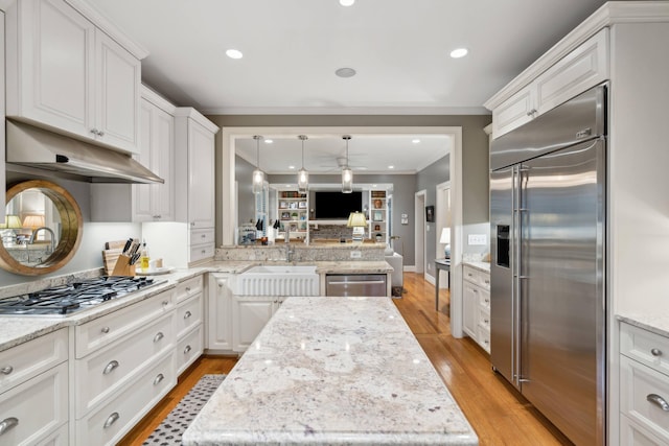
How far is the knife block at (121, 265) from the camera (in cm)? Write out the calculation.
Endpoints: (111, 274), (135, 274)
Actual size ≈ 18.6 cm
Size in the image = 135 - 111 = 24 px
Focal length ≈ 320 px
Depth = focal length · actual size / size in the image = 320 · 18.6 / 24 = 248.0 cm
